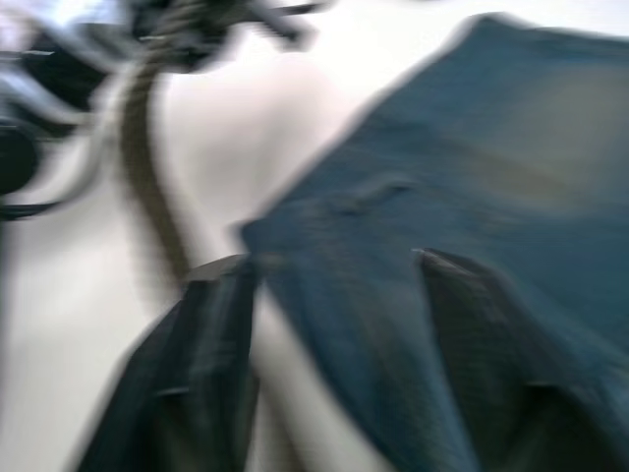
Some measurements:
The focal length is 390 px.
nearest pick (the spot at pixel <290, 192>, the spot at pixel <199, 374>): spot at pixel <199, 374>
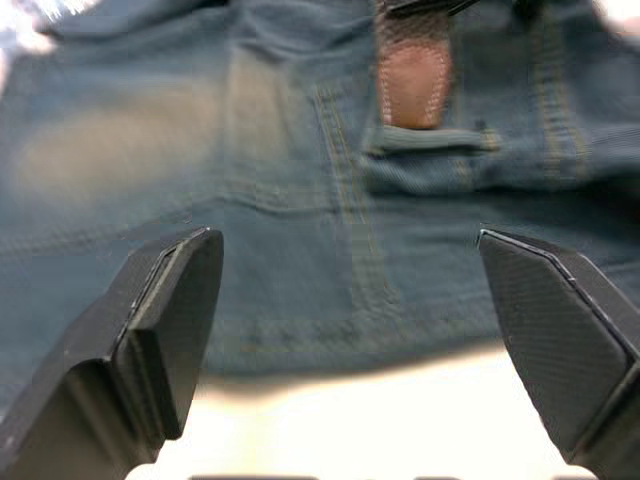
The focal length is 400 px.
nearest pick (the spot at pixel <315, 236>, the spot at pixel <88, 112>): spot at pixel <315, 236>
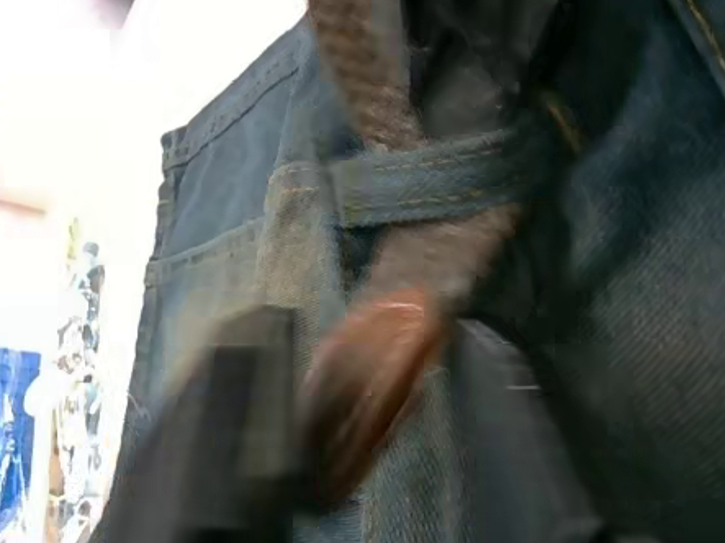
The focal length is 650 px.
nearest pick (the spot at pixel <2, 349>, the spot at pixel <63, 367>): spot at pixel <63, 367>
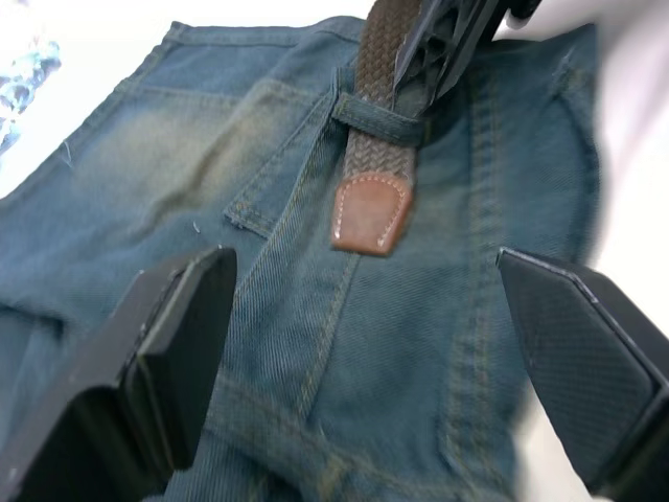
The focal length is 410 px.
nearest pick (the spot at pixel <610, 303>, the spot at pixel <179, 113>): spot at pixel <610, 303>
